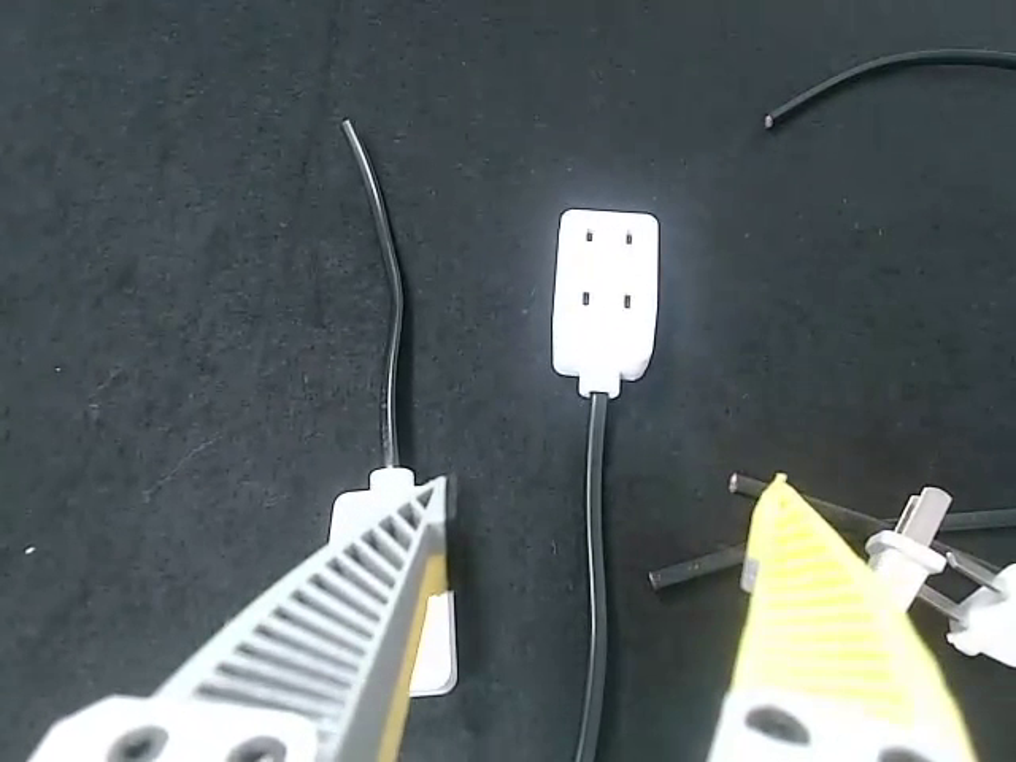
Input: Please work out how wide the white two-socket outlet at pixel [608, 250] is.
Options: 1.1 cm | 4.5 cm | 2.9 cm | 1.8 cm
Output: 2.9 cm
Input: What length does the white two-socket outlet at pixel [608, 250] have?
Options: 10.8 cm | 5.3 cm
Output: 5.3 cm
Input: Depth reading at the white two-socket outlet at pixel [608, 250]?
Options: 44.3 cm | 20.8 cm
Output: 20.8 cm
